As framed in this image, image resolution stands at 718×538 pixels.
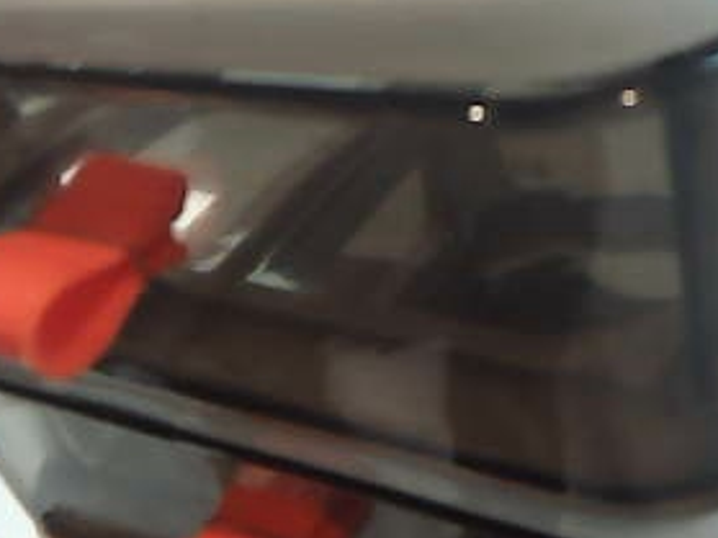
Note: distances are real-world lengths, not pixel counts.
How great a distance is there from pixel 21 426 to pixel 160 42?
0.220ft

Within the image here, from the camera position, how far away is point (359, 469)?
0.114 m

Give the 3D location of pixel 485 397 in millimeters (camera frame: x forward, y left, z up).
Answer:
(102, -11, -11)

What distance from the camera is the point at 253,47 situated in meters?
0.089

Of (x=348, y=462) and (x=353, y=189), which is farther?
(x=348, y=462)

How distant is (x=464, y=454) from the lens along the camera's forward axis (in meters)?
0.106

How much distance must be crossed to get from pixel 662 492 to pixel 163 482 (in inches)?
2.37

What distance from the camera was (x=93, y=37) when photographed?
96mm

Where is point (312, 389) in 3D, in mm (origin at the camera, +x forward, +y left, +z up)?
(111, 4, -12)

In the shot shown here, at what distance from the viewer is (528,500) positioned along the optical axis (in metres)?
0.106

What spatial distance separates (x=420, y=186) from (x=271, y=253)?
1.8 centimetres

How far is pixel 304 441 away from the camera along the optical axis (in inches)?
4.54

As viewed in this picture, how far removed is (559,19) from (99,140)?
4.5 cm

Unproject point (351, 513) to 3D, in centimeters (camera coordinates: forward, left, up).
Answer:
(12.1, 0.1, -2.5)

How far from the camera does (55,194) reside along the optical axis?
0.357 ft

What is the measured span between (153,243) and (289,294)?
1.3 centimetres

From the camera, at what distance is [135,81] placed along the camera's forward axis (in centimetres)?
9.6

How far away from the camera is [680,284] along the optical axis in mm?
89

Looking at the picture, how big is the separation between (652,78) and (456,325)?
30 millimetres
